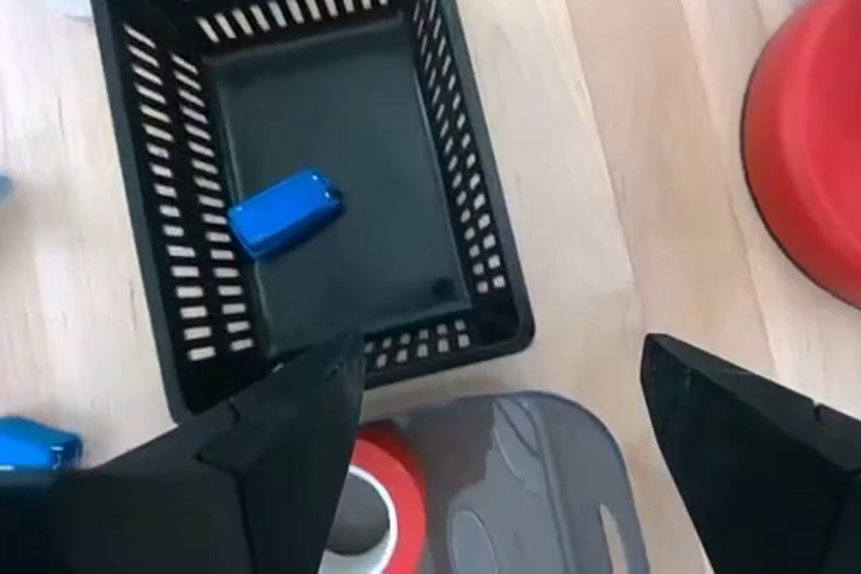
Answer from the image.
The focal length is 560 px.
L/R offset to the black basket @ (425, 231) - 0.02 m left.
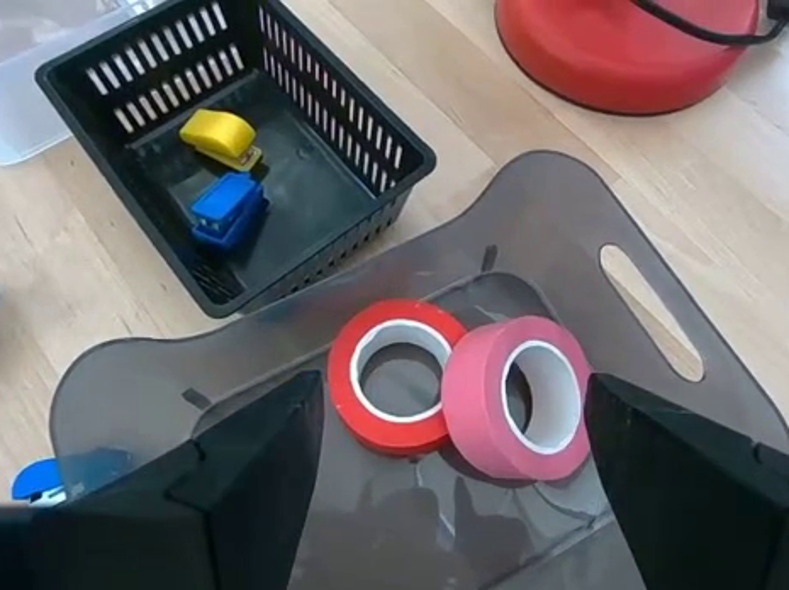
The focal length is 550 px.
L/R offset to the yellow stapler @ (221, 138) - 0.10 m left.
